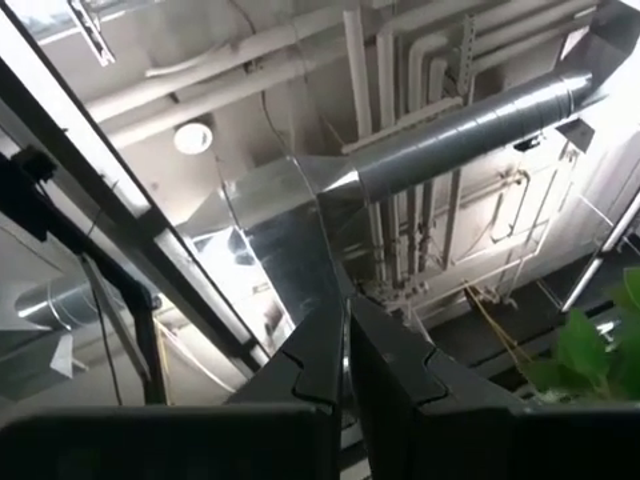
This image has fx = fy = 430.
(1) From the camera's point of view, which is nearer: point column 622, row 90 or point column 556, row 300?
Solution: point column 622, row 90
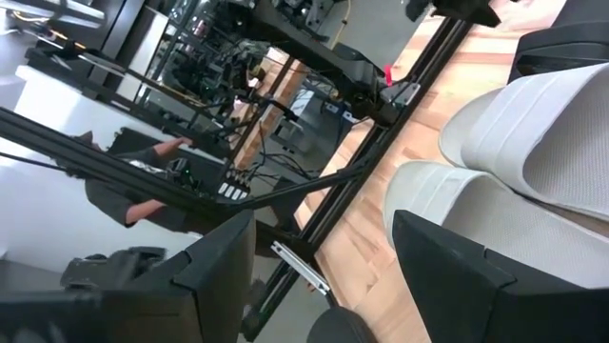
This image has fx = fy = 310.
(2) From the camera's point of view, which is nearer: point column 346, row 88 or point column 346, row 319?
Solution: point column 346, row 319
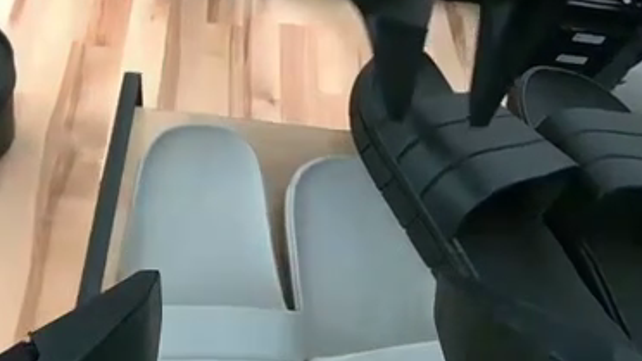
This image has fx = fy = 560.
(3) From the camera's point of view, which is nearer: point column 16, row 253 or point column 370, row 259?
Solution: point column 370, row 259
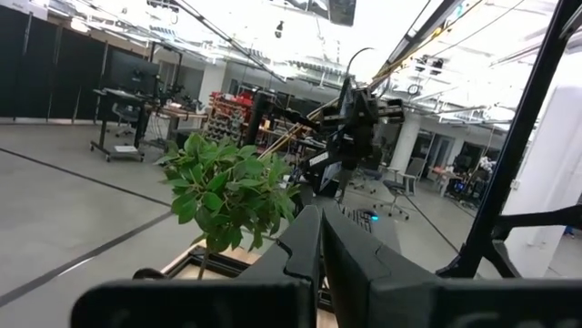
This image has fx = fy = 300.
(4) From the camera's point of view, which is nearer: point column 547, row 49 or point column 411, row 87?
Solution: point column 547, row 49
